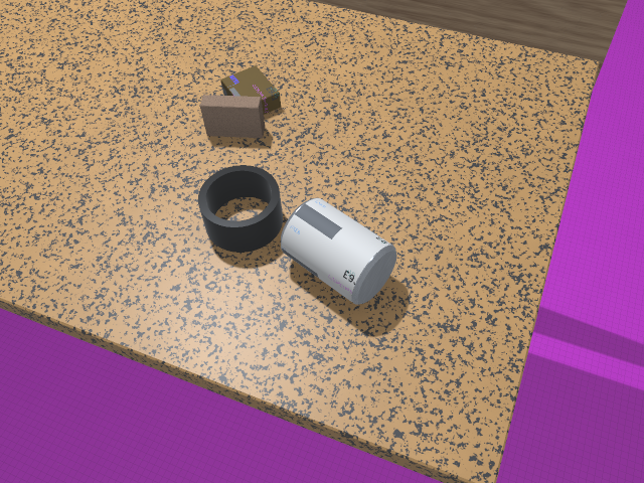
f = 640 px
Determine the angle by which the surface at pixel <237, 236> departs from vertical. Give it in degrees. 0
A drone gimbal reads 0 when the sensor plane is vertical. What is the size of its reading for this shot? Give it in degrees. 54
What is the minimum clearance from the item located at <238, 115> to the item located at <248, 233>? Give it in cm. 9.4
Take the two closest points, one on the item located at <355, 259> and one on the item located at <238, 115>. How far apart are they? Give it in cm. 17.1
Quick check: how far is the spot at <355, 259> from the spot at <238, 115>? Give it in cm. 29.1
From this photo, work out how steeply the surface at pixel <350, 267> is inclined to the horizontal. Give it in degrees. 39
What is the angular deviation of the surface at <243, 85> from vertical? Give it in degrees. 90
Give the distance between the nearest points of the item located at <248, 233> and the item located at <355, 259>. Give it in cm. 3.1
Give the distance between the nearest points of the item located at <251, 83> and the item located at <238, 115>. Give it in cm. 0.8
